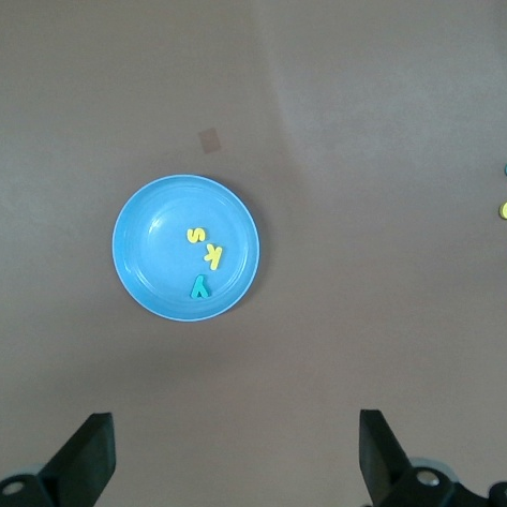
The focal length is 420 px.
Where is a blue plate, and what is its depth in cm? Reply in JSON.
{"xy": [165, 272], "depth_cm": 58.0}
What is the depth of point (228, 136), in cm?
55.6
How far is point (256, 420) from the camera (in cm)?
61.8
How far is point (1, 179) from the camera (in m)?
0.570
